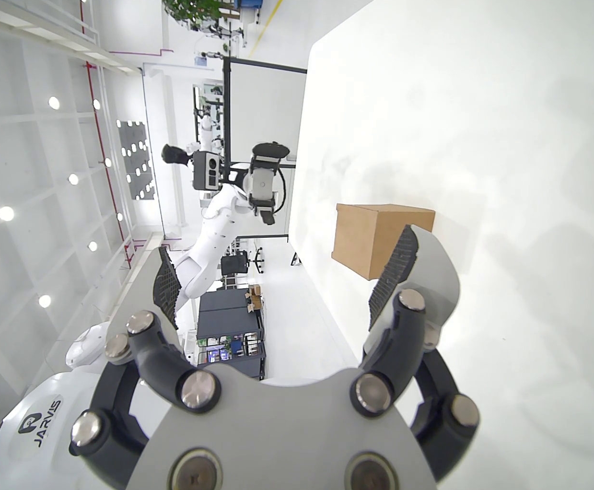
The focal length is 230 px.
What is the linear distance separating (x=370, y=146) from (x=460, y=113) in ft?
0.529

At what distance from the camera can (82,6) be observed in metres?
3.707

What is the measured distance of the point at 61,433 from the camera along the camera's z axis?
1.095 feet

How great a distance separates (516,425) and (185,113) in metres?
7.222

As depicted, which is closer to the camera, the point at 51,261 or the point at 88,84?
the point at 51,261

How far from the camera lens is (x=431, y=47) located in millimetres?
248

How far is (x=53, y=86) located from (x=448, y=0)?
632.8 cm

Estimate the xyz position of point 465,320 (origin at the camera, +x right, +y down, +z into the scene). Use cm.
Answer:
(17.2, 7.8, 23.7)

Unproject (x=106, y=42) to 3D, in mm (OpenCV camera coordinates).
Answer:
(-4238, -4501, 4411)

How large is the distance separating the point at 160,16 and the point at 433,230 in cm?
747.5

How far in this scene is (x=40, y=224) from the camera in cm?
366.8

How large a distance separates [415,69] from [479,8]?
89 mm

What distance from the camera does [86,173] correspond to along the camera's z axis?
4.597 m

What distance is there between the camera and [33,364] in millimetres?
3625

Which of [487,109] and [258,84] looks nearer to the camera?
[487,109]

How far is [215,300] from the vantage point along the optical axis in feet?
15.738

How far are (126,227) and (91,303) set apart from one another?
6.886 ft

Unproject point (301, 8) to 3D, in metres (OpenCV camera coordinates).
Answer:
(0.043, -2.604, 2.314)

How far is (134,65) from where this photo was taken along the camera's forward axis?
4.891 metres

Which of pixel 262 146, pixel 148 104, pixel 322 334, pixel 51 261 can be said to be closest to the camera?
pixel 262 146

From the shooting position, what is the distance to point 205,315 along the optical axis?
4578 millimetres

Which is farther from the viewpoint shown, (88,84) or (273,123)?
(88,84)

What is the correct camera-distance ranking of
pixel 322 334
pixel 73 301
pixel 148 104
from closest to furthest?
pixel 322 334, pixel 73 301, pixel 148 104
